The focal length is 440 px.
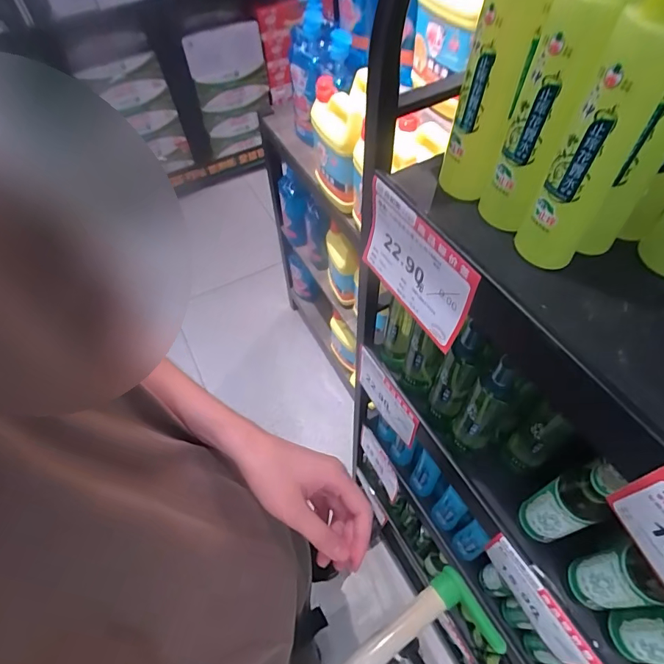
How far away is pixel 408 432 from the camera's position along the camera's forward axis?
629 millimetres

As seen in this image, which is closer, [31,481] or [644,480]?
[31,481]

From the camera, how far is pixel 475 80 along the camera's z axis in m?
0.33

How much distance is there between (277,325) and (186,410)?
1429 millimetres

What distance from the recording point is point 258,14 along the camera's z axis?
1.68 meters

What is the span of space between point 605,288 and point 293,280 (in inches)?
49.23

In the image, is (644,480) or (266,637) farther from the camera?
(266,637)

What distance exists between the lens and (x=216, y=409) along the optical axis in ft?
1.27

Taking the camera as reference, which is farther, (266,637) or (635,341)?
(266,637)

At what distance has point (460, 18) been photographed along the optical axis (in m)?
0.61

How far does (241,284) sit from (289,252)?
1.851ft

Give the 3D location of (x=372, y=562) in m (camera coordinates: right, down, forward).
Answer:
(0.116, 0.666, 1.264)

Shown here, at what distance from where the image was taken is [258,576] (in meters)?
0.37

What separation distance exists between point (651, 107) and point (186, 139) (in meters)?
2.01

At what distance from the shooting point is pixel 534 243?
13.87 inches

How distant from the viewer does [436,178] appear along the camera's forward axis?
429mm

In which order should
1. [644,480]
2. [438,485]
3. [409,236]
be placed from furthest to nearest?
[438,485] > [409,236] > [644,480]

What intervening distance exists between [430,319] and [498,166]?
0.14 meters

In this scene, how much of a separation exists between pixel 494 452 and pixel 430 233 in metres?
0.34

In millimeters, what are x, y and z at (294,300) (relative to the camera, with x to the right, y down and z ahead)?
(-144, -119, 1665)

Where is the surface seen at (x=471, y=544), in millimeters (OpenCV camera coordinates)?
(218, 331, 679)

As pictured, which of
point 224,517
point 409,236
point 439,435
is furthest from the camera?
point 439,435

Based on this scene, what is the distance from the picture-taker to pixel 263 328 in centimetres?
185.3
